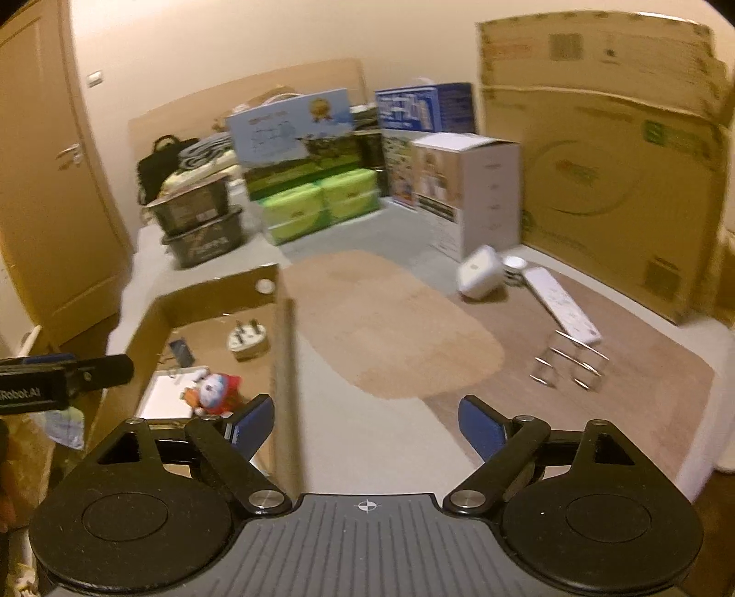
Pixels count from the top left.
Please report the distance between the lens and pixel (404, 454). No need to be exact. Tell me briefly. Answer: The distance between the lens and pixel (404, 454) is 285 mm.
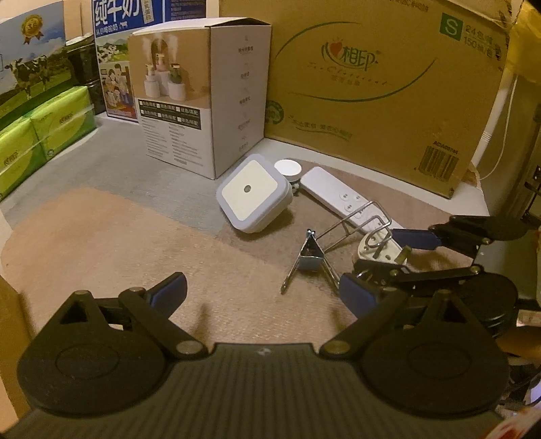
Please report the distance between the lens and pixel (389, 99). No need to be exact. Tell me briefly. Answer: The distance between the lens and pixel (389, 99) is 268 mm.
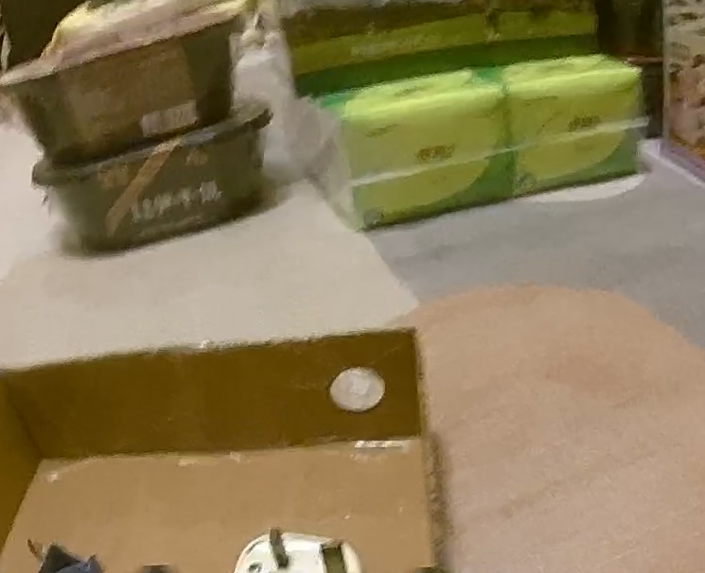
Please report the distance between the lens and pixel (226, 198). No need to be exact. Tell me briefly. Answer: The distance between the lens and pixel (226, 198) is 584 mm.
